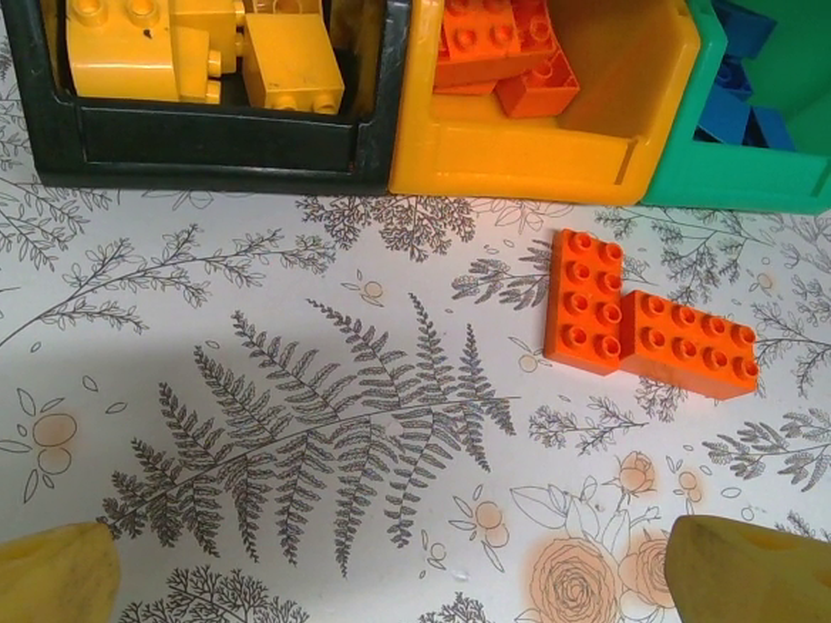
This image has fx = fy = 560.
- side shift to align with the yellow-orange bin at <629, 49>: 106 mm to the right
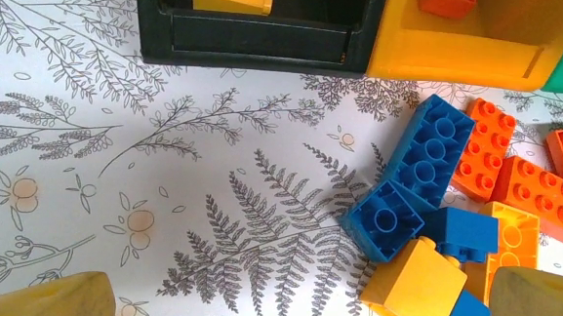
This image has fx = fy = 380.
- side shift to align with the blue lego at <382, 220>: 46 mm to the right
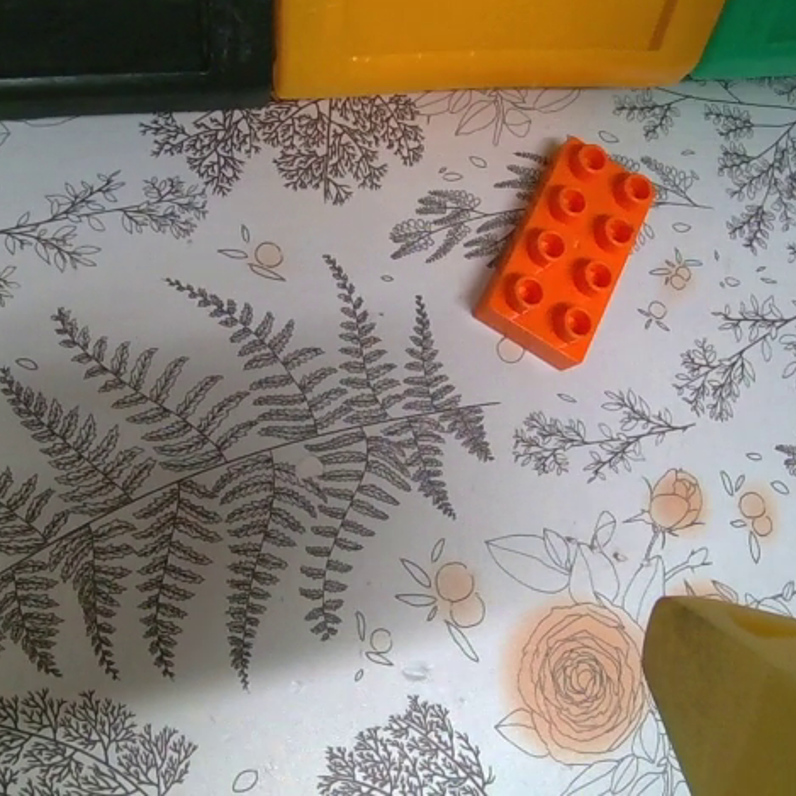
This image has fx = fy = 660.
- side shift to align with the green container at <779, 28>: 128 mm to the right
